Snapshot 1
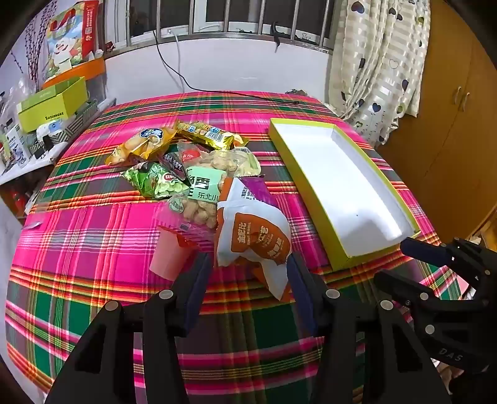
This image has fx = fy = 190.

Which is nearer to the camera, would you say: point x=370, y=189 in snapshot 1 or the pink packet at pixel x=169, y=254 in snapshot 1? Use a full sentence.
In the comparison between point x=370, y=189 in snapshot 1 and the pink packet at pixel x=169, y=254 in snapshot 1, the closer to the camera is the pink packet at pixel x=169, y=254 in snapshot 1.

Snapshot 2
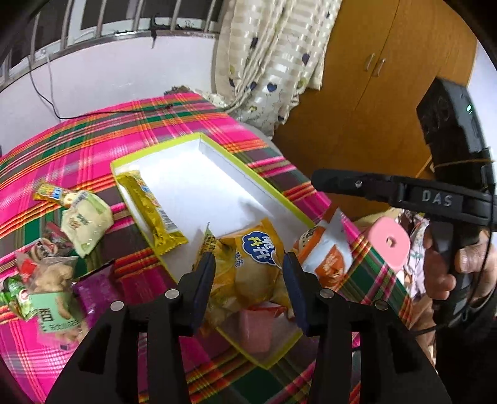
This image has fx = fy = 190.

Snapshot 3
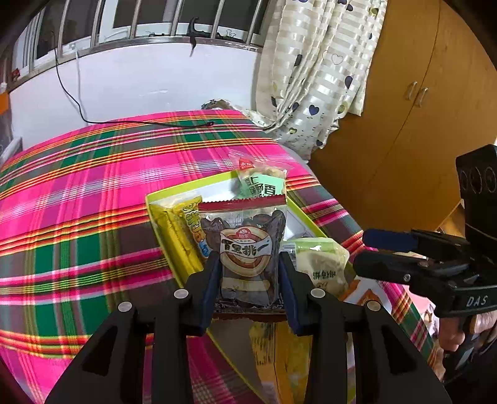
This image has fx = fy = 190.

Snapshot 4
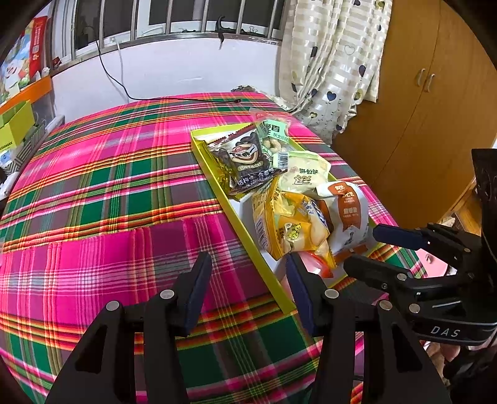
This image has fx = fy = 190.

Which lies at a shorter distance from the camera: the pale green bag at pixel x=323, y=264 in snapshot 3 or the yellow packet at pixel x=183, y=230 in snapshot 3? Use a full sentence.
In the depth comparison of the pale green bag at pixel x=323, y=264 in snapshot 3 and the yellow packet at pixel x=183, y=230 in snapshot 3, the closer one is the pale green bag.

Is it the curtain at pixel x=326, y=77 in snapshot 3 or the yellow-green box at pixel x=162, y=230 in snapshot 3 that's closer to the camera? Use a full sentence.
Comparing the curtain at pixel x=326, y=77 in snapshot 3 and the yellow-green box at pixel x=162, y=230 in snapshot 3, the smaller distance from the camera belongs to the yellow-green box.

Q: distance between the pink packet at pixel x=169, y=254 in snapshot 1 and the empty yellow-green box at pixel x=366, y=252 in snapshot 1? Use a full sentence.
The straight-line distance between the pink packet at pixel x=169, y=254 in snapshot 1 and the empty yellow-green box at pixel x=366, y=252 in snapshot 1 is 18.4 centimeters.

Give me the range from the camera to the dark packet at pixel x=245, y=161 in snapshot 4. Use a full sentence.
In camera coordinates, the dark packet at pixel x=245, y=161 in snapshot 4 has a depth of 20.9 centimeters.

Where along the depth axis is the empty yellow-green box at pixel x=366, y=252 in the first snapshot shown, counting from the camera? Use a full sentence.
The z-distance from the camera to the empty yellow-green box at pixel x=366, y=252 in the first snapshot shown is 15.7 centimeters.

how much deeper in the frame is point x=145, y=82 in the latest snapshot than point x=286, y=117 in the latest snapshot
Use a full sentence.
Behind point x=286, y=117 in the latest snapshot, at a greater camera distance, sits point x=145, y=82 in the latest snapshot, by 10.5 centimeters.

